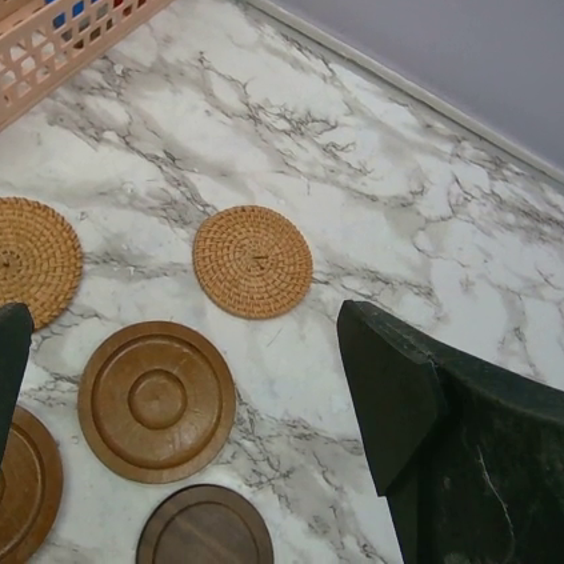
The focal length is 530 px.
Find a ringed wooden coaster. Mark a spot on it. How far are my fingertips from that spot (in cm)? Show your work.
Where the fingertips would meet: at (183, 311), depth ≈ 14.9 cm
Ringed wooden coaster: at (203, 524), depth ≈ 34.2 cm
Ahead = object depth - fingertip depth = 34.2 - 14.9 = 19.3 cm
Right of the fingertips ≈ 0.4 cm
Down from the fingertips ≈ 16.4 cm
Distance = √(ahead² + right² + down²) = √(19.3² + 0.4² + 16.4²) = 25.3 cm
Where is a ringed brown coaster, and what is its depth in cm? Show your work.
Location: (156, 394)
Opposite edges: (157, 322), (157, 483)
Size in the image = 483 - 322 = 161 px
Real size ≈ 10.8 cm
Distance = focal length · real size / size in the image = 530 · 10.8 / 161 = 35.6 cm
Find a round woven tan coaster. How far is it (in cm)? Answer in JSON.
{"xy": [8, 250], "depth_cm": 38.5}
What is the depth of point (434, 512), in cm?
9.0
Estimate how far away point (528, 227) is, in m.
0.507
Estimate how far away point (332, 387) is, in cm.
40.2
